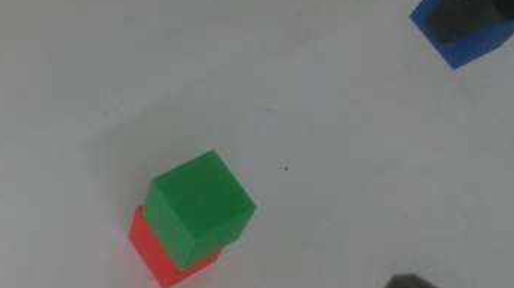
What width must the gripper clear to close on the green cube at (199, 207) (centimetres)? -> 6.6 centimeters
Please report the distance between the lens and the green cube at (199, 207). I need it in centimetres. -> 42.8 centimeters
